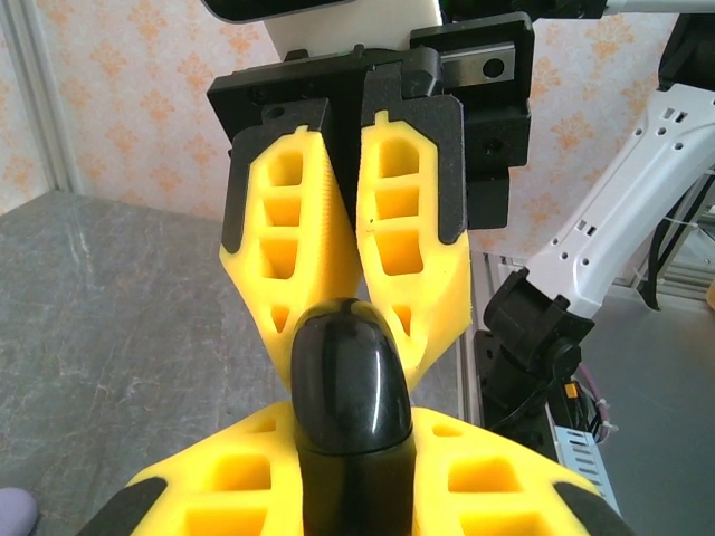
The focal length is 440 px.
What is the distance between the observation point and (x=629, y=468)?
43.1cm

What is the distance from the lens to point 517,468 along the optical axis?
6.5cm

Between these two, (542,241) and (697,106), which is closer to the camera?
(697,106)

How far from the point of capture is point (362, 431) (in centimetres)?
6.5

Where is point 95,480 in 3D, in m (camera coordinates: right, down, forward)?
(-0.211, 0.174, 0.358)

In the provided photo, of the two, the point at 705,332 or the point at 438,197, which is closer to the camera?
the point at 438,197

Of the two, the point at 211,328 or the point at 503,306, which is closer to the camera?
the point at 503,306

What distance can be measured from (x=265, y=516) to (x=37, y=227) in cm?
76.5

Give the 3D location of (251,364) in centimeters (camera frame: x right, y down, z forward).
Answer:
(-11.0, 10.5, 48.3)

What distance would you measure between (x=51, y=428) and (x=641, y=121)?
58.0 centimetres

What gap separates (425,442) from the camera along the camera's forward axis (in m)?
0.072

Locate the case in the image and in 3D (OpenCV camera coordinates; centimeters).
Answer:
(352,391), at (0.0, 1.9, 6.7)

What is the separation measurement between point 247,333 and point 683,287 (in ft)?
2.335

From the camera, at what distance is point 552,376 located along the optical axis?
0.399 metres

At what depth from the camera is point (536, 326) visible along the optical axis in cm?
38.9

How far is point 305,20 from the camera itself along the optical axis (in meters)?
0.136

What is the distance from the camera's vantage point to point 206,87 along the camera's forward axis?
0.679 m

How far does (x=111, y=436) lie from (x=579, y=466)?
0.442 meters
